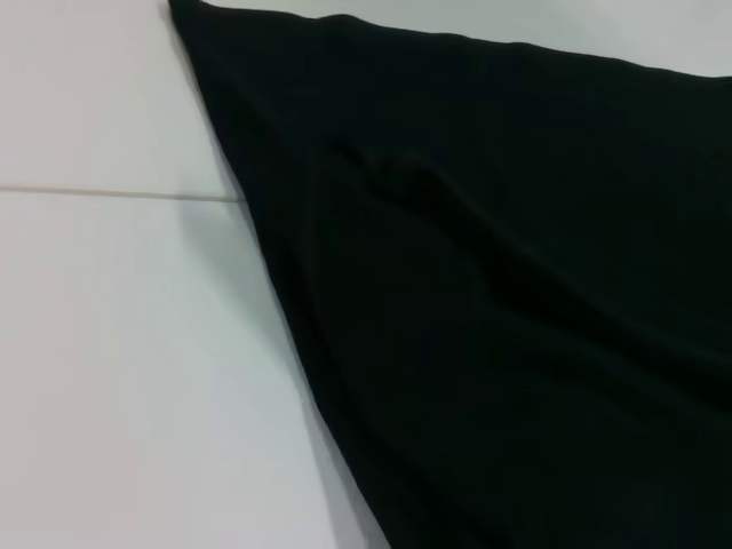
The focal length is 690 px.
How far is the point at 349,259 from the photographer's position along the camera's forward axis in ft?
0.971

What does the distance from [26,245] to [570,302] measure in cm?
22.5

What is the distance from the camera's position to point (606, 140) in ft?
1.531

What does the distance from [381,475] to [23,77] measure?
0.822 ft

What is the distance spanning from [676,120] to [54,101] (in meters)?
0.424

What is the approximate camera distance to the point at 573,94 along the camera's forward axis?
1.650ft

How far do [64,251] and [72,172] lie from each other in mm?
46

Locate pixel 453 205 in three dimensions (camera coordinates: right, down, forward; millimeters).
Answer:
(46, -35, 338)

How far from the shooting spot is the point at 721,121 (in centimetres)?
54.4

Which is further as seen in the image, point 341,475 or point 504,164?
point 504,164

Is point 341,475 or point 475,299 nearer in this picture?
point 341,475

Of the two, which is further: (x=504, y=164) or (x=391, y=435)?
(x=504, y=164)

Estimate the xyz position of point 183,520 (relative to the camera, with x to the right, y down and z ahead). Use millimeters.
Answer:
(-49, 69, 199)

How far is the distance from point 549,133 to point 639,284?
5.43 inches

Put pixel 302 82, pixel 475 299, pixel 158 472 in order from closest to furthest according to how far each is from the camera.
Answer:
1. pixel 158 472
2. pixel 475 299
3. pixel 302 82

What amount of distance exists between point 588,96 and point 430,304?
29.4 centimetres

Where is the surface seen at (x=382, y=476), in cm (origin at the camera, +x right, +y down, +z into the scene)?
(0.8, 6.6, 23.1)

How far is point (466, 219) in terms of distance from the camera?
334mm

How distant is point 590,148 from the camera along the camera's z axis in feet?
1.487

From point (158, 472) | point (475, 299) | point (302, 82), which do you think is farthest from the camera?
point (302, 82)

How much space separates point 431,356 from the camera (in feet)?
0.892

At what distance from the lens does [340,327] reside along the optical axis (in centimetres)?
26.8

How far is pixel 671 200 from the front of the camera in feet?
1.421
